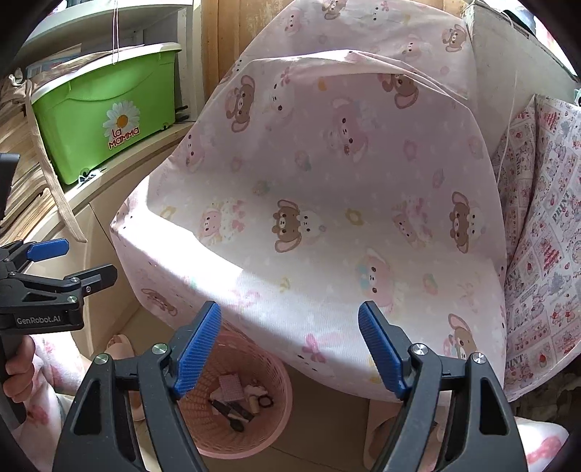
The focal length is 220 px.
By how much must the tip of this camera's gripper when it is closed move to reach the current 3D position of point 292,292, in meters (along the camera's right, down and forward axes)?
(0.001, 0.010, 0.084)

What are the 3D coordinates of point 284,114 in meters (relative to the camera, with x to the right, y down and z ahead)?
(-0.009, -0.182, 0.273)

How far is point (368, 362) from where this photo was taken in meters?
0.164

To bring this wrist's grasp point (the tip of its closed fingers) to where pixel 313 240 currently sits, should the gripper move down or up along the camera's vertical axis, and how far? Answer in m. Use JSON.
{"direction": "up", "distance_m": 0.042}

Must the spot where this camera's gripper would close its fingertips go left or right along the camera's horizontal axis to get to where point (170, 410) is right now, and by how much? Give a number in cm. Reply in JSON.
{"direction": "left", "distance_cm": 3.4}

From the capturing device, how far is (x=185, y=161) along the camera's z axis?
333mm

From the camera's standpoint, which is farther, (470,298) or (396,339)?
(470,298)

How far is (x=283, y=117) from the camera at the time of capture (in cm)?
27.9

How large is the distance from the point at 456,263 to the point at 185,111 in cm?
79.0

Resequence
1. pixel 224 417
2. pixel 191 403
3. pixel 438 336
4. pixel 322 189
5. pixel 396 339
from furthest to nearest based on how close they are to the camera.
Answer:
pixel 224 417
pixel 191 403
pixel 322 189
pixel 438 336
pixel 396 339

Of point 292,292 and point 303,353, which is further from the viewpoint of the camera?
point 292,292

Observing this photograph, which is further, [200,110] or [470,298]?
[200,110]

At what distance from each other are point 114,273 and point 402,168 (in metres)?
0.342

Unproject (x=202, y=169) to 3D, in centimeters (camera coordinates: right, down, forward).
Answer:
(-14.7, -12.6, 34.0)

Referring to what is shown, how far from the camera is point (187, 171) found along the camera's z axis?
337 millimetres

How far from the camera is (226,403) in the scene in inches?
17.51

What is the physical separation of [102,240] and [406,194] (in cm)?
66.0

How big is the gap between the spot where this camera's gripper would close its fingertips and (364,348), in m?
0.094

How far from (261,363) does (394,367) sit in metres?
0.421

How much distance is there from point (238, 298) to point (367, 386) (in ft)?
0.488

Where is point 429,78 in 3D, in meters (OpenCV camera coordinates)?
(0.174, -0.208, 0.180)

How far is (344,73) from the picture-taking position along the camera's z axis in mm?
204

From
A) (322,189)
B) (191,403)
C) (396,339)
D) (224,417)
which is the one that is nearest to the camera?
(396,339)

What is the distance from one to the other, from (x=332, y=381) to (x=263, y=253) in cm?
15.5

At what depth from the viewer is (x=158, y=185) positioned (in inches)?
12.22

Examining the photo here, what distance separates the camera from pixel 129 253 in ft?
0.945

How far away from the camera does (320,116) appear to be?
0.265 meters
